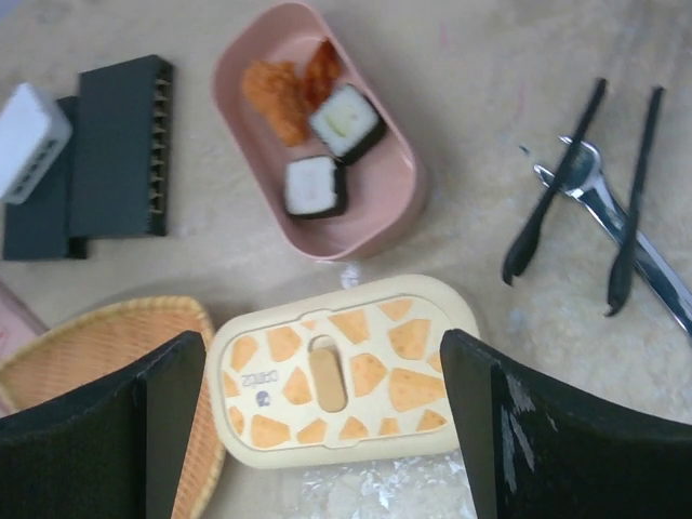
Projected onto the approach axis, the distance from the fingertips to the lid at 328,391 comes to 59 millimeters.
